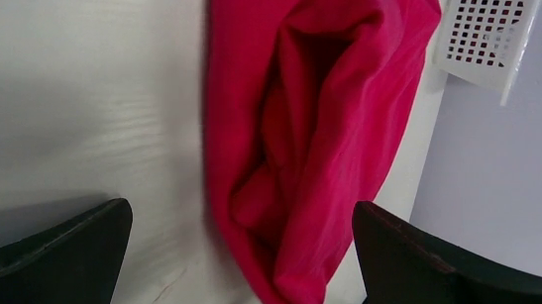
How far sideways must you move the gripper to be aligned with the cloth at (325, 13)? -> Right by 34 mm.
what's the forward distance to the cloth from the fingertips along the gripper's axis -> 66 mm.
